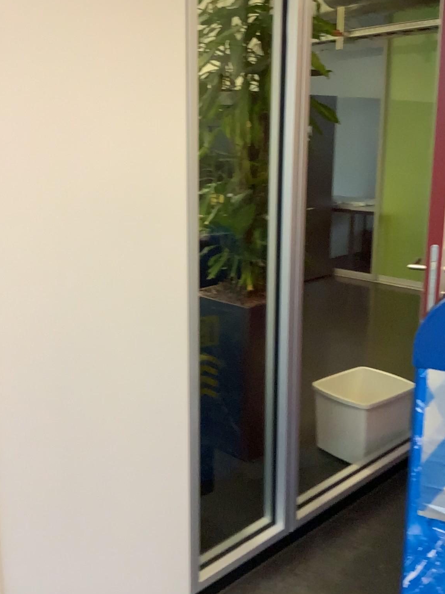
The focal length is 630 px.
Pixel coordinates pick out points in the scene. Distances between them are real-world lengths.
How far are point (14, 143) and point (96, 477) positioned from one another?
2.83 ft

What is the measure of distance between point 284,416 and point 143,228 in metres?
0.93

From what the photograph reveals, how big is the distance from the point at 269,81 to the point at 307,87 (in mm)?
561

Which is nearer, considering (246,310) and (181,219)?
(181,219)

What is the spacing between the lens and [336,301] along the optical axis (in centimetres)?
275

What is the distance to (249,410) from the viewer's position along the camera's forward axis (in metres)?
2.76

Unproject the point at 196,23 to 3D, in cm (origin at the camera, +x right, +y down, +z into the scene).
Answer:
(-8, -79, 177)

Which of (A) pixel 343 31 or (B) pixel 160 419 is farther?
(A) pixel 343 31

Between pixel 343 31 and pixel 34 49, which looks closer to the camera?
pixel 34 49

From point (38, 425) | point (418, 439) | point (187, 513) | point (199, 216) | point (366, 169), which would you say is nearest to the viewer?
point (38, 425)

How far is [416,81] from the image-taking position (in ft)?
8.76

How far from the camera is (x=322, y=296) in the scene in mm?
2706

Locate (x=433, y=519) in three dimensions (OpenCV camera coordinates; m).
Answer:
(0.57, 0.60, 1.77)

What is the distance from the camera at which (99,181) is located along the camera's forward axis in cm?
146

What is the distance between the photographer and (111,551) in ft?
5.62

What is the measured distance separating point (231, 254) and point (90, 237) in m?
1.28

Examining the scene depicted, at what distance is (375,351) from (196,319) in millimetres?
1135

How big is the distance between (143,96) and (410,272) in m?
1.78

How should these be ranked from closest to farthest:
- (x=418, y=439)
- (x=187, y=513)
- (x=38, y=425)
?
(x=38, y=425) → (x=418, y=439) → (x=187, y=513)

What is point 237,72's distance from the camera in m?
2.52

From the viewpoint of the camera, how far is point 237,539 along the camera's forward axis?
2.19 m

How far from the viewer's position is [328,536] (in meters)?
2.38

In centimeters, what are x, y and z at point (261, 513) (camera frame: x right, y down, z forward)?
(15, 83, 247)
